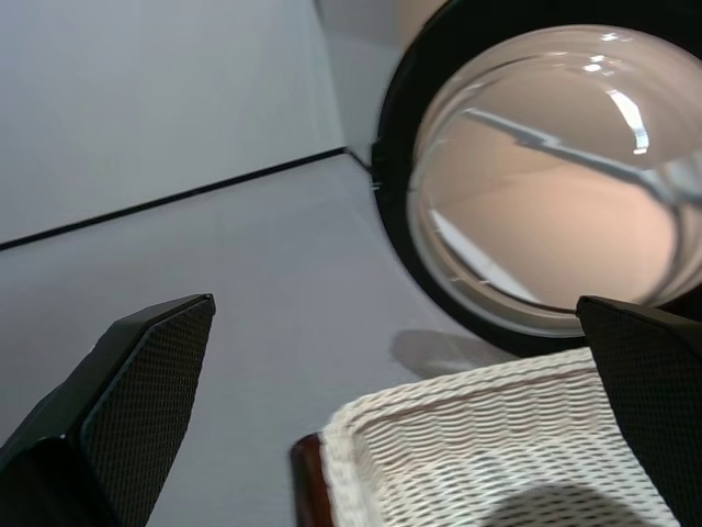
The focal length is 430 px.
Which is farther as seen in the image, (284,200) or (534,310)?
(284,200)

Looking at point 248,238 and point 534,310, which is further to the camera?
point 248,238

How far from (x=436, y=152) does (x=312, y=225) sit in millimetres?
973

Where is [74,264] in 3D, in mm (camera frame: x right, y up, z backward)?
(-950, 8, -1483)

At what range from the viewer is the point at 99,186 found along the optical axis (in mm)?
1723

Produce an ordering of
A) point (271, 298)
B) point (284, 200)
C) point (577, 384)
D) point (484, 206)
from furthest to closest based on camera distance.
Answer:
point (284, 200), point (271, 298), point (484, 206), point (577, 384)

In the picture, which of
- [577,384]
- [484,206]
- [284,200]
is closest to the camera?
[577,384]

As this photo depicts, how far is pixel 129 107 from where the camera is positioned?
5.216ft

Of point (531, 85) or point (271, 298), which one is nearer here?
point (531, 85)

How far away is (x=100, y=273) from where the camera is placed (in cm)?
139.6

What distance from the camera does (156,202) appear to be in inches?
71.11

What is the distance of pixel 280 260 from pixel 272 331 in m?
0.295

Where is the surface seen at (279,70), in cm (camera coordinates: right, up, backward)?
(-26.1, 74.5, -163.3)

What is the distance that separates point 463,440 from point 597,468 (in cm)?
9.8

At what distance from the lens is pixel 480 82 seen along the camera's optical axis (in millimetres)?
373

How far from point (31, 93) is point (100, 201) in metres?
0.438

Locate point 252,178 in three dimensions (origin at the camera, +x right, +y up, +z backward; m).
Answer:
(-0.401, 0.372, -1.823)

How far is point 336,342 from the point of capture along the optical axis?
93.3 centimetres

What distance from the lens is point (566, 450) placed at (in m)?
0.311

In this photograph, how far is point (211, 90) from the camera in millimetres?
1617

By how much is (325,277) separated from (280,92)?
914 millimetres

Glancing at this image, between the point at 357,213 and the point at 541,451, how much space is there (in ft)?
3.693

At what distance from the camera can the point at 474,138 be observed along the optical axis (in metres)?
0.394
